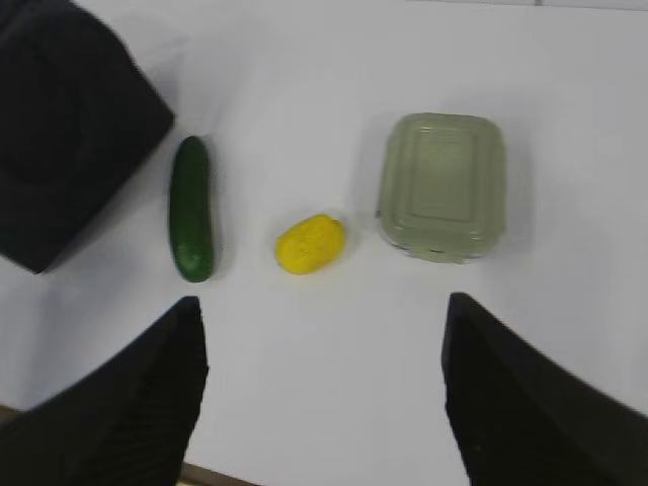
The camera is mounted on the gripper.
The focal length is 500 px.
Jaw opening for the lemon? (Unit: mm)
47
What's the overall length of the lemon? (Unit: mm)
72
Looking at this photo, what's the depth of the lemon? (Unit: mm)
443
